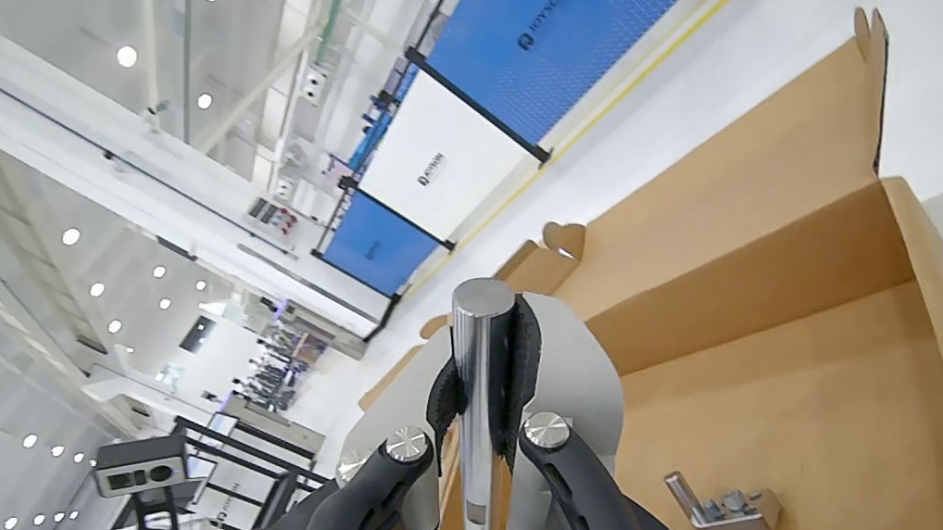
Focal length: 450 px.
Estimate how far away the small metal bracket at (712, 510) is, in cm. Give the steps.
Physical span ≈ 4.8 cm
Opposite edges: (678, 503), (776, 523)
Span in the image = √((776 - 678)² + (523 - 503)²) = 100 px
Depth = focal length × physical span / span in the image = 450 × 4.8 / 100 = 21.6 cm
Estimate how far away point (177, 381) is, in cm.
522.5
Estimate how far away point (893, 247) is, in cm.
20.7
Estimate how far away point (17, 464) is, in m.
4.47
